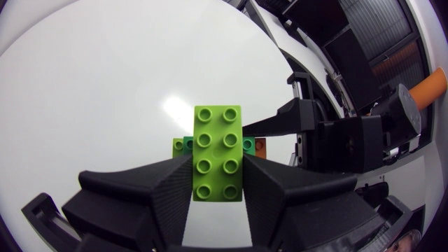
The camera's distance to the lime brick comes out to 9.5 cm.
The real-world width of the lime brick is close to 3.0 cm.
